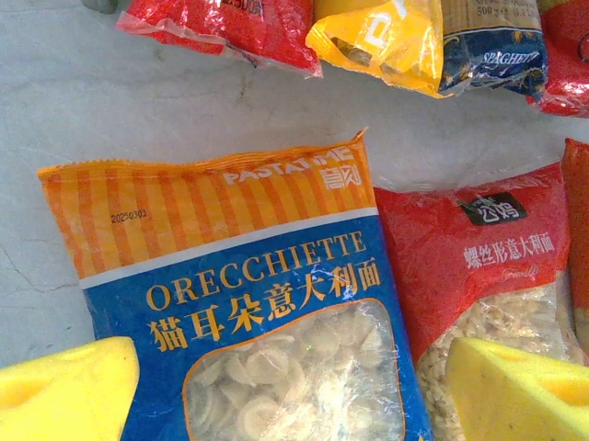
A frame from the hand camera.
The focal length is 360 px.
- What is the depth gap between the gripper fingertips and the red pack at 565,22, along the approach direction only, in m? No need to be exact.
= 0.21
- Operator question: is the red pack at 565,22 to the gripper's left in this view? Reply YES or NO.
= NO
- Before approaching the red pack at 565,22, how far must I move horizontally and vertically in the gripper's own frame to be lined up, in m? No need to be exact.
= 0.18 right and 0.09 up
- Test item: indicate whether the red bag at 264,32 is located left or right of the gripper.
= left
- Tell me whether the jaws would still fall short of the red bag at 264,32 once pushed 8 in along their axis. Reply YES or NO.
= NO
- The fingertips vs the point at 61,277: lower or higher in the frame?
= lower
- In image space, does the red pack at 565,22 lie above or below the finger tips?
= above
